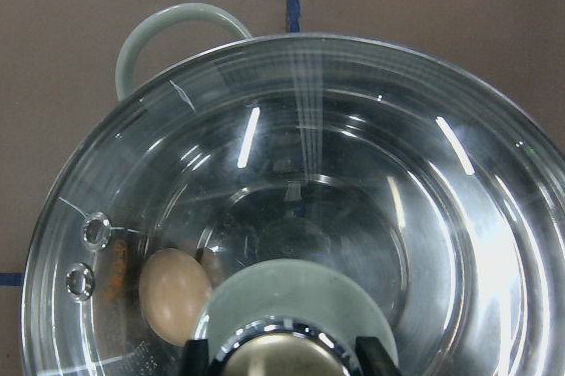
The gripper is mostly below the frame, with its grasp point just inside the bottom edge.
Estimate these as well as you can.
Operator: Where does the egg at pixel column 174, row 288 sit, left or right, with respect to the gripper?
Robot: Left
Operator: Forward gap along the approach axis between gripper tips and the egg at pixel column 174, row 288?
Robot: 0.100 m
